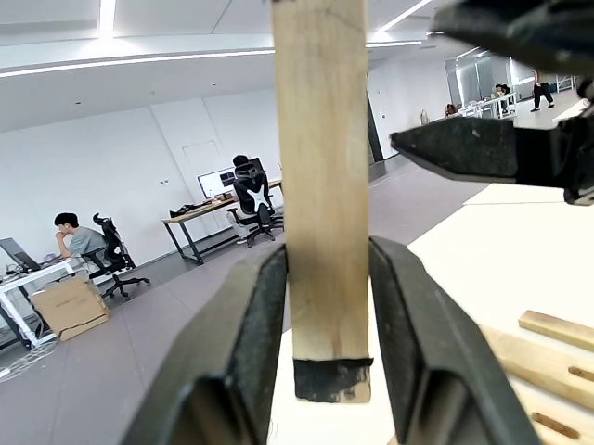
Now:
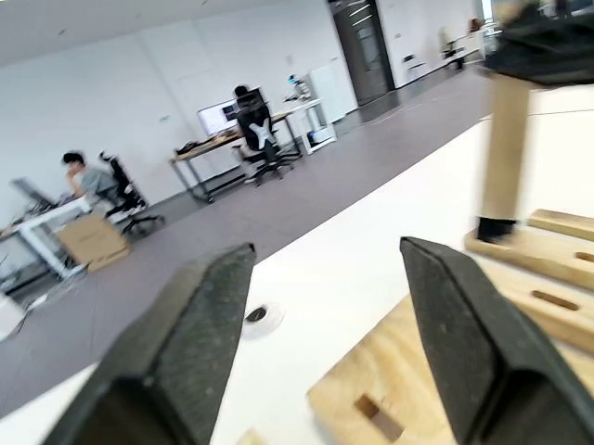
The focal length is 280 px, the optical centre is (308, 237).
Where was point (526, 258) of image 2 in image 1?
[523, 370]
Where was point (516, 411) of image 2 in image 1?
on the gripper
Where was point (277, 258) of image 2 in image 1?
hidden
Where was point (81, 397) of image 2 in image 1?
on the gripper
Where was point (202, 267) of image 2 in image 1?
on the gripper
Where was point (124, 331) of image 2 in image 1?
on the gripper
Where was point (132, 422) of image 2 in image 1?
on the gripper
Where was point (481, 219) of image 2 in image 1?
hidden
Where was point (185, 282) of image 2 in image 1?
on the gripper
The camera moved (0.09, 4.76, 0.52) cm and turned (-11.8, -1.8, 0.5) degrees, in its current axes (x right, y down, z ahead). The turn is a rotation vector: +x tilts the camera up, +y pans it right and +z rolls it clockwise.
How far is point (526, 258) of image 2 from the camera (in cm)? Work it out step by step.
Match in image 1: (523, 370)
Lens distortion: small
Corrected for the turn = (523, 370) rotated by (11.8, 1.8, -0.5) degrees = (522, 305)
Disparity in y = 305 - 258 = 47 px
Pixels from centre = 305 - 237 = 68 px
Depth = (focal length * move down - pixels from centre * move ahead) / disparity = (280 * 4.76 - 68 * 0.52) / 47 = (1332.8 - 35.36) / 47 = 1297.44 / 47 = 27.6 cm
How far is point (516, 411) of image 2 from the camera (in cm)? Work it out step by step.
Match in image 1: it moves with the camera, so can't triangulate
Depth by eye ~ 5.2 cm
